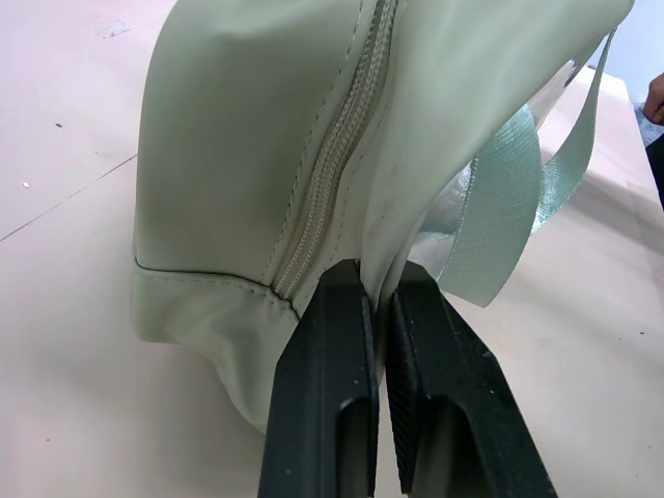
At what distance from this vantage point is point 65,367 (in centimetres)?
16.5

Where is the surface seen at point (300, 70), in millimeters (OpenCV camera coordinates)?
(-7, -40, 91)

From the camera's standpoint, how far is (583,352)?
0.231 m

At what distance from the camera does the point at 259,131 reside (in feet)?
0.326

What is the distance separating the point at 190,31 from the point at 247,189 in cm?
3.8

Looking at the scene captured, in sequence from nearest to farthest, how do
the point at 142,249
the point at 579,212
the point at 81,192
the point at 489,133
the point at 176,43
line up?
the point at 489,133 → the point at 176,43 → the point at 142,249 → the point at 81,192 → the point at 579,212

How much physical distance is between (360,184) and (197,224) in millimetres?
48

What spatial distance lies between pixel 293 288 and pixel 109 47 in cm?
34.4

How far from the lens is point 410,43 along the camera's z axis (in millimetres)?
80

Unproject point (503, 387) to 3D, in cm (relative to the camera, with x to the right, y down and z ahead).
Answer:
(2.6, 2.1, 6.2)

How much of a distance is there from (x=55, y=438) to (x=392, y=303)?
148mm

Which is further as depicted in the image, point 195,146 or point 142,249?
point 142,249

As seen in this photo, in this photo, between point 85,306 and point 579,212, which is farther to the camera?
point 579,212

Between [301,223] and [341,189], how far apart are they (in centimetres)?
1.6

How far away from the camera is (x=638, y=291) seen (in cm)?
28.3

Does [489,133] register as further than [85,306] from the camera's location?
No

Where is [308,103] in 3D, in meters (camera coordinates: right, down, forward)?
(-0.006, -0.034, 0.095)

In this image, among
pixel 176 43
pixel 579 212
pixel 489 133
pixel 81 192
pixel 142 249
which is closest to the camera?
pixel 489 133

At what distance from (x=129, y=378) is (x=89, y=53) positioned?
296 millimetres

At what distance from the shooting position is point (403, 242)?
0.074 meters

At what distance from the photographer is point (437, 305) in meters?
0.069

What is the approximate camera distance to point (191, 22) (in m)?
0.092

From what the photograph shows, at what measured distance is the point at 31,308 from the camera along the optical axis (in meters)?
0.179
